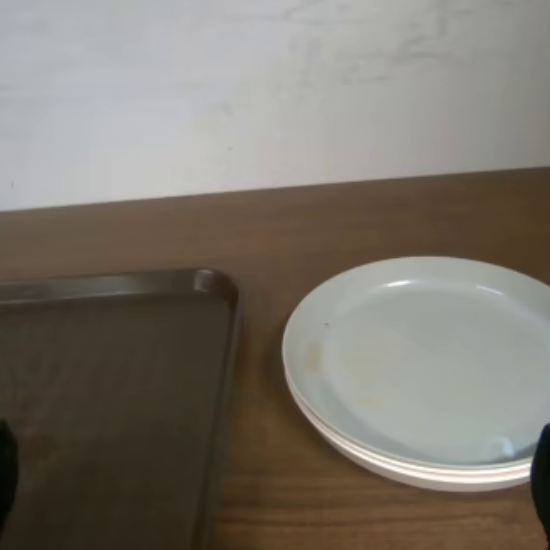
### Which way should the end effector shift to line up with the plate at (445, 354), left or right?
right

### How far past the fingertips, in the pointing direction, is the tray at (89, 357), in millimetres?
247 millimetres

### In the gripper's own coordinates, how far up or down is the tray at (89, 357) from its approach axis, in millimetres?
down: 160 millimetres

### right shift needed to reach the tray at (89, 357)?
no

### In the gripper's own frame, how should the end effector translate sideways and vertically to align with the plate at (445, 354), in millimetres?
right: 109 millimetres; down: 131 millimetres

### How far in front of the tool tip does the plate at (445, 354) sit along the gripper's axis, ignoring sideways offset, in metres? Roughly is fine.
0.21 metres

